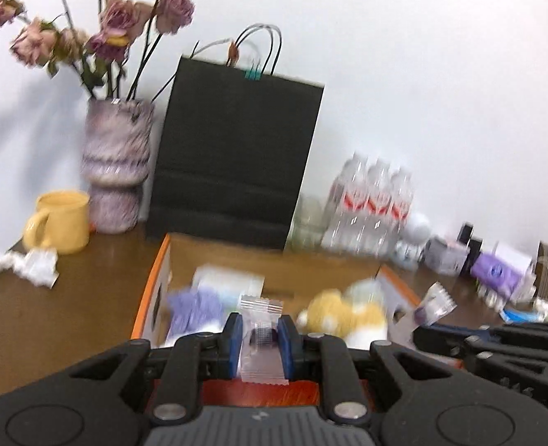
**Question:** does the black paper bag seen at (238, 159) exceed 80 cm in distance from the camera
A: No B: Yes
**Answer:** A

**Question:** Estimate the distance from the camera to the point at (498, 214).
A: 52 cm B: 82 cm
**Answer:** B

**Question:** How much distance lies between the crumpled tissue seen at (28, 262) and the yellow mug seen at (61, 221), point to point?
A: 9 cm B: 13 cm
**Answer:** A

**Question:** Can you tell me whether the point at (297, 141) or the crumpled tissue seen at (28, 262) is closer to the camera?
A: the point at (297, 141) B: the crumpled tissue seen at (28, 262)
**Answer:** B

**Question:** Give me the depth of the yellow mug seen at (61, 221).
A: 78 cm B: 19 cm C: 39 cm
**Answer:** C

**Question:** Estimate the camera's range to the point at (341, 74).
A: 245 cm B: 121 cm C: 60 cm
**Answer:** C

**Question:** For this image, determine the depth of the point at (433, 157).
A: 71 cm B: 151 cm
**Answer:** A

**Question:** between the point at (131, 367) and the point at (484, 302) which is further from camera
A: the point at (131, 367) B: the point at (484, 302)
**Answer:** B

